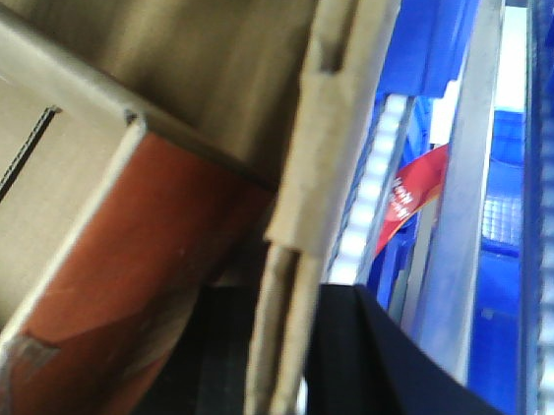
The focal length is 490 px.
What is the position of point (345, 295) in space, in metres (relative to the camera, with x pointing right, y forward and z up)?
(0.015, 0.104, -0.019)

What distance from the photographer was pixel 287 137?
248mm

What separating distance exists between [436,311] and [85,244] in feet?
1.07

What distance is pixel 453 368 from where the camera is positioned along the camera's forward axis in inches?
14.12

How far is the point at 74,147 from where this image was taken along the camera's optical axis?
274mm

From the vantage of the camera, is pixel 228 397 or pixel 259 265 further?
pixel 259 265

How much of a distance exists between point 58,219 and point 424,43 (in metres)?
0.40

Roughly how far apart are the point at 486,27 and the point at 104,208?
61.9 centimetres

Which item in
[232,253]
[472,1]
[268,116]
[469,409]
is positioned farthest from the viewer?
[472,1]

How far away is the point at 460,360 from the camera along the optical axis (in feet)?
1.18

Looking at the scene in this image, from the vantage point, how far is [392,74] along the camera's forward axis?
1.794 ft

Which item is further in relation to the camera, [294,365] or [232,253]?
[232,253]

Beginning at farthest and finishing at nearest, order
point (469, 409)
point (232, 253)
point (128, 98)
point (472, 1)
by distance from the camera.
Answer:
1. point (472, 1)
2. point (232, 253)
3. point (128, 98)
4. point (469, 409)

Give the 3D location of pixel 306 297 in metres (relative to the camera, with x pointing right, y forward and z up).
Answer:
(0.005, 0.077, -0.014)

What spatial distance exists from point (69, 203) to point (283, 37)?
146 millimetres

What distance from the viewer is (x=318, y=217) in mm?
75

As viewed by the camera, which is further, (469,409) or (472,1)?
(472,1)

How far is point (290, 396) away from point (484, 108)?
0.51 metres

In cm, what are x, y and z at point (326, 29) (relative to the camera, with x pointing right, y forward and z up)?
(0.8, 7.6, 2.8)

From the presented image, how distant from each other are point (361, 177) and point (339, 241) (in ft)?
0.27

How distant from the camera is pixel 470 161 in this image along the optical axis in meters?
0.47

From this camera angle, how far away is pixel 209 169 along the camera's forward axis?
0.13 metres

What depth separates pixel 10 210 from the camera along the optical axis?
27.5cm
